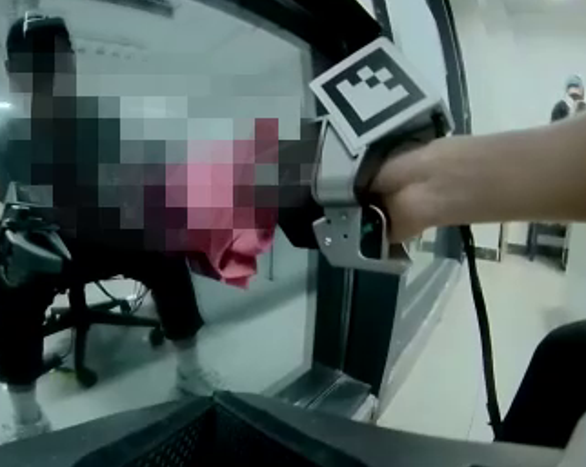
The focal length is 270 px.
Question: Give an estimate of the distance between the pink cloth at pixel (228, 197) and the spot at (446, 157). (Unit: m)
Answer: approximately 0.169 m

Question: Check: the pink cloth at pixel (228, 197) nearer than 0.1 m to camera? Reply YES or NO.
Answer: NO

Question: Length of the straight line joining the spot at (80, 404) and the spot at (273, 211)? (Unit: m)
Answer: approximately 0.827 m

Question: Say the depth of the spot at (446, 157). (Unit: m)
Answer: approximately 0.181 m

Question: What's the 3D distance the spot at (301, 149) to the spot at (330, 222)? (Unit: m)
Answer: approximately 0.058 m

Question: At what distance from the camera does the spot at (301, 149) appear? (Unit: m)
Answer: approximately 0.209 m

